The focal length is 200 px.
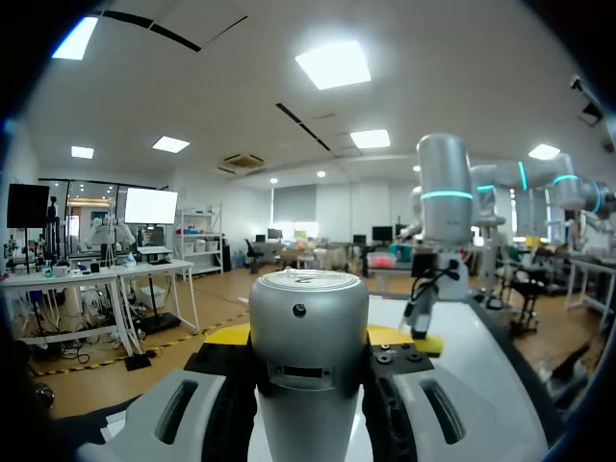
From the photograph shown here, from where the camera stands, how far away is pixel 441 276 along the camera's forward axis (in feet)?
0.883

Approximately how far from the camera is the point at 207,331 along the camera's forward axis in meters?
1.787

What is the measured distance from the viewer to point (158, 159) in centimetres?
314.2

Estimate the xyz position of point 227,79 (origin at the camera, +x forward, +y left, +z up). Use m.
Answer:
(1.529, 0.900, 1.685)

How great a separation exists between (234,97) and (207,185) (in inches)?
126.27

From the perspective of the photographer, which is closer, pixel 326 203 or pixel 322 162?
pixel 322 162

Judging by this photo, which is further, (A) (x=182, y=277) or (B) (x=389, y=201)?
(B) (x=389, y=201)

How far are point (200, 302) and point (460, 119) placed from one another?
4636 millimetres

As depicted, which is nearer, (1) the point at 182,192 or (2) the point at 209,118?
(2) the point at 209,118

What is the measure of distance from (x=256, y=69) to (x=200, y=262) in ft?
13.961

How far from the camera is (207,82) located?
1.487 metres

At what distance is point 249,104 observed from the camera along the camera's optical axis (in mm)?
2080

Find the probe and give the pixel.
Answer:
[308, 319]

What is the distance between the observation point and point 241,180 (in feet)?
16.614

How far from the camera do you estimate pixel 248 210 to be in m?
5.557

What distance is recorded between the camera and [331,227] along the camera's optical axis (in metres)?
5.198

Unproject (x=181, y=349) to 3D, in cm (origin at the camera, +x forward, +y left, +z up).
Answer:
(134.8, 117.7, -100.2)

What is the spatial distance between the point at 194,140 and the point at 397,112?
3.193 m
